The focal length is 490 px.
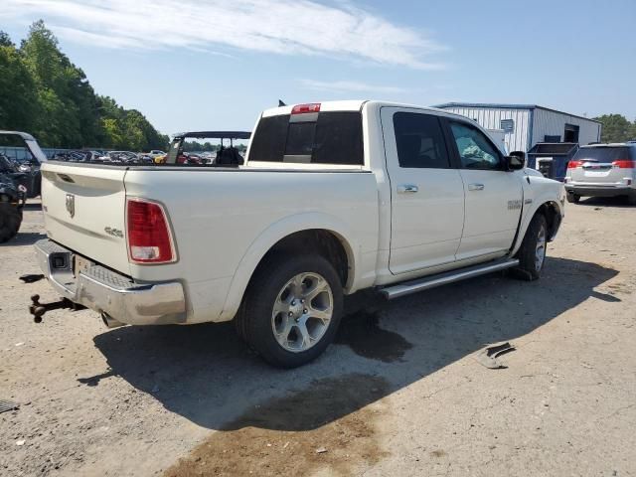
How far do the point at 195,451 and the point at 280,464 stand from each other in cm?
48

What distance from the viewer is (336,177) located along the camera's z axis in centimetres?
370

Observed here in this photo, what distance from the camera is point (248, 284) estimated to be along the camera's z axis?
3.41 meters

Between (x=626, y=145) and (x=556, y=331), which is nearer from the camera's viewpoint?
(x=556, y=331)

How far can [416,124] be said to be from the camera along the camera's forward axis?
452 cm

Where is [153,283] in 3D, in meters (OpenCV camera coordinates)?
(-0.95, 0.26, 2.87)

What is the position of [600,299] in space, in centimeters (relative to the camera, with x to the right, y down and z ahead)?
(317, 69, 555)

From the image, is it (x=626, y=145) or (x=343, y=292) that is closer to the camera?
(x=343, y=292)

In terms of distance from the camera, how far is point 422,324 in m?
4.70

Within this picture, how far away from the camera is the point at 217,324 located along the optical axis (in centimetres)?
455

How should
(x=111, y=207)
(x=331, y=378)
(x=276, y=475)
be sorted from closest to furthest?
1. (x=276, y=475)
2. (x=111, y=207)
3. (x=331, y=378)

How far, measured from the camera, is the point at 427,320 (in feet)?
15.8

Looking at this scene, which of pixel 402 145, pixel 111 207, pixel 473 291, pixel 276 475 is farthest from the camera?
pixel 473 291

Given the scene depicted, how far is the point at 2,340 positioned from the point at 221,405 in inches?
87.5

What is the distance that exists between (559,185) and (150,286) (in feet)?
18.1

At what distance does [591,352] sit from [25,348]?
4.60 metres

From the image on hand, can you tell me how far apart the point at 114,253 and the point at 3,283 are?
3.79 meters

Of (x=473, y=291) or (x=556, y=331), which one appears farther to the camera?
(x=473, y=291)

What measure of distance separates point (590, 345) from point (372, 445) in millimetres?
2501

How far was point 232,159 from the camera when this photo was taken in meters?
10.9

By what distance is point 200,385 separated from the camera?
11.3 ft

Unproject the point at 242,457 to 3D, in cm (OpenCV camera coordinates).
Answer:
(-40, 117, 264)

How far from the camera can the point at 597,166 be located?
1441 centimetres
